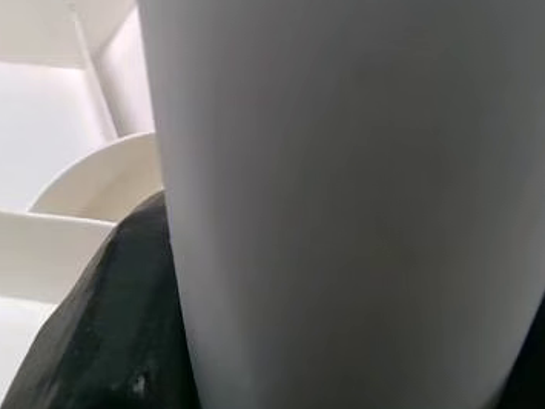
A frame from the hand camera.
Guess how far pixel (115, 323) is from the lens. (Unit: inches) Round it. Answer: 2 inches
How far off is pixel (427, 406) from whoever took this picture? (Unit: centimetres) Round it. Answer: 6 centimetres
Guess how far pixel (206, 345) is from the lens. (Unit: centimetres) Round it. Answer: 6 centimetres
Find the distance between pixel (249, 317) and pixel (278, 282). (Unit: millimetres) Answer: 5 millimetres
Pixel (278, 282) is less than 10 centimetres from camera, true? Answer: Yes
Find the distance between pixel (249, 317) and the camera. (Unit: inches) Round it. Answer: 2 inches
